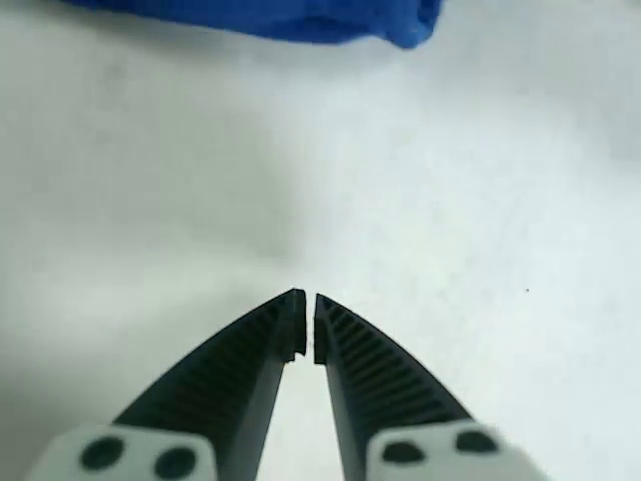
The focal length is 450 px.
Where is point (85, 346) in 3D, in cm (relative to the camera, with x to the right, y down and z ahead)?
(-7.7, 3.3, 14.2)

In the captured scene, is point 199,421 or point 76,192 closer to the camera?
point 199,421

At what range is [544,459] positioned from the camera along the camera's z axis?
6.56 inches

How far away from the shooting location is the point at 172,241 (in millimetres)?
137

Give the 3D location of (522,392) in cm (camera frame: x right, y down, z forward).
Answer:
(6.7, 5.3, 15.9)

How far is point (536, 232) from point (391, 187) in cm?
5.0

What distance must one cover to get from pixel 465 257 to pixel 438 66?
0.192 feet

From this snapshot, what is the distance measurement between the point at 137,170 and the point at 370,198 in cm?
6.9

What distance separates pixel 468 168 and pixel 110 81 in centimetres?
10.6

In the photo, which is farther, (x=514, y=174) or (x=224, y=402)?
(x=514, y=174)

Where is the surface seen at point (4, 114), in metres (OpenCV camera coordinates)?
(-0.091, -0.035, 0.125)

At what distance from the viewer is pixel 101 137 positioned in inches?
5.06

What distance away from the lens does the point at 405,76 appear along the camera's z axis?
0.131 metres

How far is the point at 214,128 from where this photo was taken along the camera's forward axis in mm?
130

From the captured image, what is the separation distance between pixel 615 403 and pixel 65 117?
0.667 feet

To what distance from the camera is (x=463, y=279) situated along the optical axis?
147mm

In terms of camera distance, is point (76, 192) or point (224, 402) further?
point (76, 192)

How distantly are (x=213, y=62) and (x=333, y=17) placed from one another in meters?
0.035

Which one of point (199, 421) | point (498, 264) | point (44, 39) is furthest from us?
point (498, 264)

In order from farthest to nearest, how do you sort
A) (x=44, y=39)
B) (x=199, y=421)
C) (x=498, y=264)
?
(x=498, y=264)
(x=44, y=39)
(x=199, y=421)

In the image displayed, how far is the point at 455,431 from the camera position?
7.7 cm

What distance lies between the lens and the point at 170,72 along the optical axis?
126 mm

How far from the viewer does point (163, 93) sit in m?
0.127
